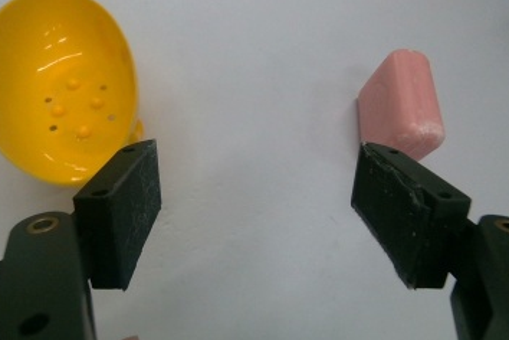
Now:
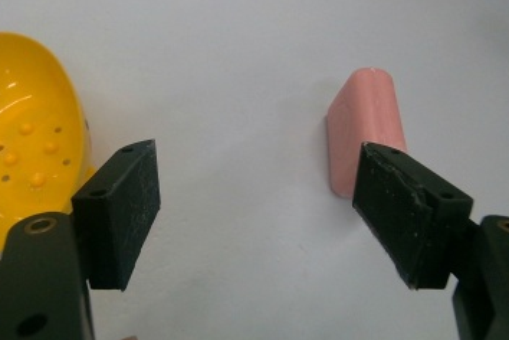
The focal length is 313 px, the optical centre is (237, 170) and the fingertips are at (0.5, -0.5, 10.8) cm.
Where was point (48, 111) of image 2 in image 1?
[95, 69]
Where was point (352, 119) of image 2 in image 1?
[388, 97]
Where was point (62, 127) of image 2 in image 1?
[107, 85]
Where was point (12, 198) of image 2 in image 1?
[59, 145]
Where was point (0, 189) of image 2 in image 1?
[49, 137]
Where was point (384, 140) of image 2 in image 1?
[421, 116]
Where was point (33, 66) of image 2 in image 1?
[85, 23]
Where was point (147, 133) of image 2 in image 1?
[186, 103]
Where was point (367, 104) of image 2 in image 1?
[404, 82]
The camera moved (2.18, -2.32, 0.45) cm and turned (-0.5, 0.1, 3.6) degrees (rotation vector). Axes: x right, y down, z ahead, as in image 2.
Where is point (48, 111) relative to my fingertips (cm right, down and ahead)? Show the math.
Same point in image 1: (95, 69)
Lens distortion: small
Corrected for the turn = (95, 69) rotated by (0.5, -0.1, -3.6) degrees = (88, 75)
Parallax in x = 88 - 48 = 40 px
Pixels from centre = 88 - 237 = -149 px
Depth = (focal length * move right - pixels from centre * move ahead) / parallax = (313 * 2.18 - (-149) * 0.45) / 40 = (682.34 - (-67.05)) / 40 = 749.39 / 40 = 18.7 cm
Right of the camera = (x - centre x) * depth / focal length = (48 - 237) * 18.7 / 313 = -11.3 cm
Down from the camera = (y - centre y) * depth / focal length = (111 - 170) * 18.7 / 313 = -3.5 cm
Offset = (right, down, depth) - fingertips = (-11.3, -3.5, 18.7) - (0.5, -0.5, 10.8) = (-11.8, -3.0, 7.9) cm
Between the fingers? no
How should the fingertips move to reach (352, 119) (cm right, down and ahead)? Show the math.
Same point in image 1: (388, 97)
Lens distortion: small
Corrected for the turn = (388, 97) rotated by (0.5, -0.1, -3.6) degrees = (383, 85)
Parallax in y = 85 - 119 = -34 px
Pixels from centre = 85 - 170 = -85 px
Depth = (focal length * move down - pixels from centre * move ahead) / parallax = (313 * (-2.32) - (-85) * 0.45) / (-34) = (-726.16 - (-38.25)) / (-34) = -687.91 / (-34) = 20.2 cm
Right of the camera = (x - centre x) * depth / focal length = (352 - 237) * 20.2 / 313 = 7.4 cm
Down from the camera = (y - centre y) * depth / focal length = (119 - 170) * 20.2 / 313 = -3.3 cm
Offset = (right, down, depth) - fingertips = (7.4, -3.3, 20.2) - (0.5, -0.5, 10.8) = (6.9, -2.8, 9.4) cm
Between the fingers? no
